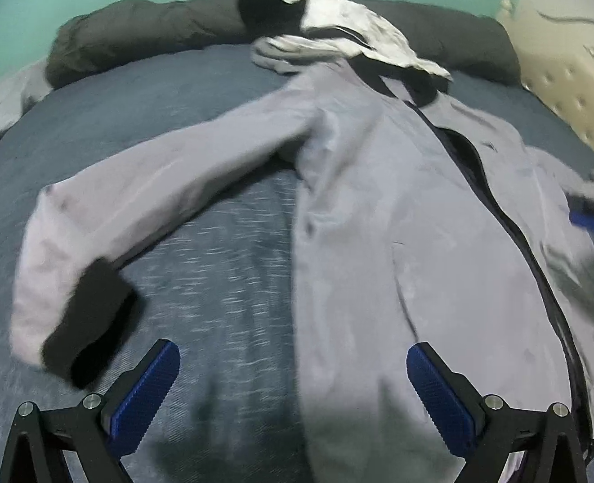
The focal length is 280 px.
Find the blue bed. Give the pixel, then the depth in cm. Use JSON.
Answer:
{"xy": [201, 268], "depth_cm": 20.7}

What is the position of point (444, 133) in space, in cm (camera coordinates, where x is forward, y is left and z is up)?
(38.1, -23.5, 17.4)

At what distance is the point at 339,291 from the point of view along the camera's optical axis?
0.20 metres

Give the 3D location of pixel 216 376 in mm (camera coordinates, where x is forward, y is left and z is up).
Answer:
(158, 51, -85)

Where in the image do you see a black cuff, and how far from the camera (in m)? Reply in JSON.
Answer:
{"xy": [89, 321], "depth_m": 0.140}

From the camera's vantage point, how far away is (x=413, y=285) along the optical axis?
20.7cm

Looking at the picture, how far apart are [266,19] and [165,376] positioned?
87.8 cm

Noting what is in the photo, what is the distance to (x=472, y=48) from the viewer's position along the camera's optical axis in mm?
675

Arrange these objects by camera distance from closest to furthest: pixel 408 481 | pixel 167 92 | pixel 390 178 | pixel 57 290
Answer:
pixel 408 481
pixel 57 290
pixel 390 178
pixel 167 92

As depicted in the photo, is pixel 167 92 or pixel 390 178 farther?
pixel 167 92

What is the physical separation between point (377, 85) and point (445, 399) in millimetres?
529

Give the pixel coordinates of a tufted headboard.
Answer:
(583,101)

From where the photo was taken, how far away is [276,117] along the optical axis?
271 millimetres

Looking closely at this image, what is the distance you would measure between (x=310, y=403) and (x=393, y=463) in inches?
2.69

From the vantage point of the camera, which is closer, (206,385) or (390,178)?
(206,385)

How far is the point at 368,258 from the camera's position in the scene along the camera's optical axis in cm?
21.9

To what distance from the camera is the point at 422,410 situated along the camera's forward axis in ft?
0.48

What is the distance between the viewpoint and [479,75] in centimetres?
74.8

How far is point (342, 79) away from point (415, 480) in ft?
1.79

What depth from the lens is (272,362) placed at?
167 millimetres
